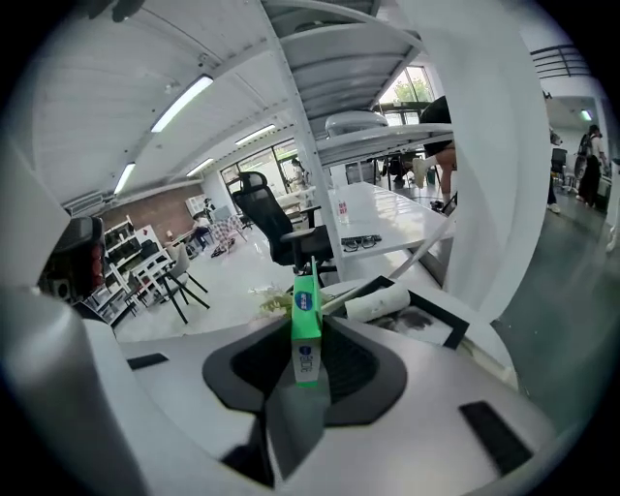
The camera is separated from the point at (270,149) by 171.6 inches.
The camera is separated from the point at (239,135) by 130.6 inches.
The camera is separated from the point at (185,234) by 170.1 inches.
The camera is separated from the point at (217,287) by 76.9 inches.
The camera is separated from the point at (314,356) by 3.6 inches.
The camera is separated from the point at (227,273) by 90.3 inches.
